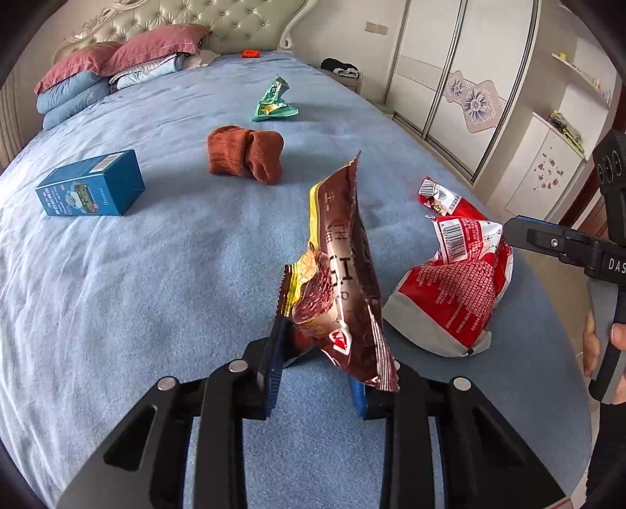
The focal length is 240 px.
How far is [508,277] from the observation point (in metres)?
0.127

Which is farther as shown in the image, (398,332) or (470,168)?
(470,168)

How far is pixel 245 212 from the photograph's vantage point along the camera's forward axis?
0.177 meters

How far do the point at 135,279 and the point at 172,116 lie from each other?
0.362m

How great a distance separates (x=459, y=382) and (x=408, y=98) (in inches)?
80.38

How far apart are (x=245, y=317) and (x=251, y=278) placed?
0.026 m

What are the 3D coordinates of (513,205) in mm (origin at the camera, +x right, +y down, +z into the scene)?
(1217, -347, 1070)

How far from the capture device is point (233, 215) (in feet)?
0.571

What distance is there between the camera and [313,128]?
301 mm

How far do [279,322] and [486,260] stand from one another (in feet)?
0.424

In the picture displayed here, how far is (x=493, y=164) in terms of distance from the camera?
3.282 ft

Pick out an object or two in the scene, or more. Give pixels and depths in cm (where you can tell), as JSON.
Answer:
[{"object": "rolled brown sock", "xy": [247, 155], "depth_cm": 17.9}, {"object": "brown snack wrapper", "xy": [340, 274], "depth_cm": 8.2}, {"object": "crumpled red wrapper", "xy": [454, 290], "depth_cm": 12.6}, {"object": "blue box", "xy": [92, 186]}]

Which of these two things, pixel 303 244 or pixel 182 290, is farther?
pixel 303 244

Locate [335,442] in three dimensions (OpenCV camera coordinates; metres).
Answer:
(0.010, 0.083, 0.088)

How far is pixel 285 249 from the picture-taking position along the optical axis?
0.518 ft

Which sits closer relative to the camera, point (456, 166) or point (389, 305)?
point (389, 305)

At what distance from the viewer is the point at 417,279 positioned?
137 mm

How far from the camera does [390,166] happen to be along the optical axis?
259mm
